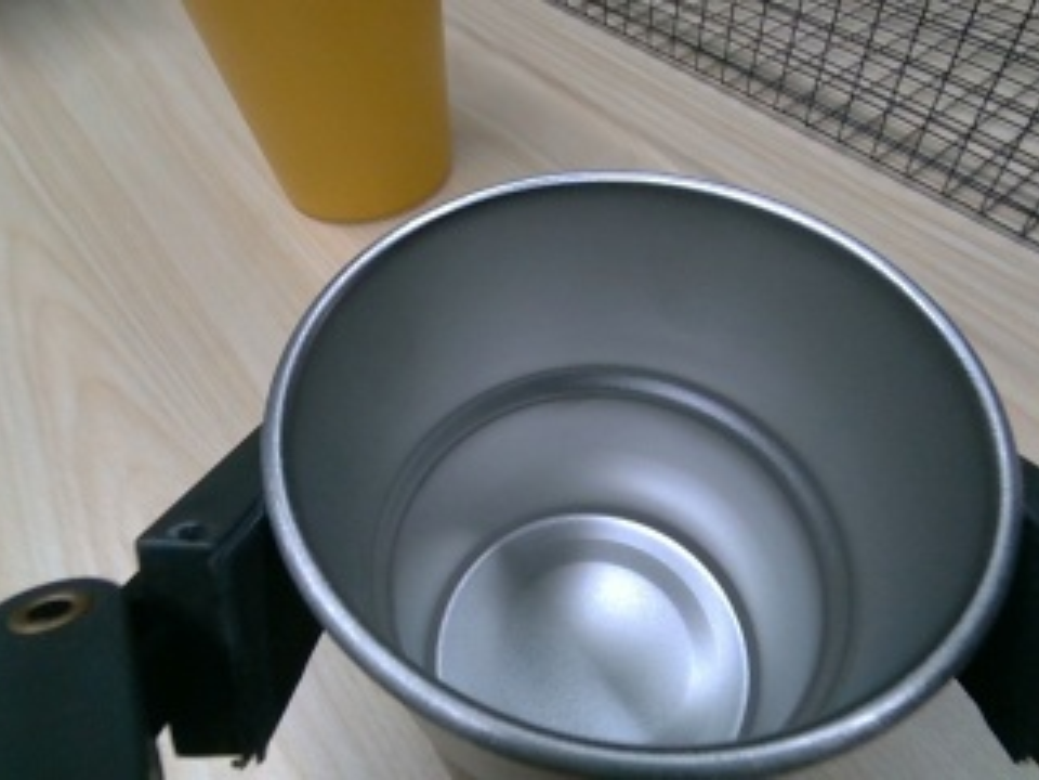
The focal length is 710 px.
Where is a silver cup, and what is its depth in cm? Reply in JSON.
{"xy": [641, 489], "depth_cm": 12.6}
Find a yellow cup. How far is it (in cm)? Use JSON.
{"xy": [323, 99], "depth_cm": 19.2}
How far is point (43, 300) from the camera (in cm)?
21.6
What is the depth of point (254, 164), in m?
0.254
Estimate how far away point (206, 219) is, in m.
0.236
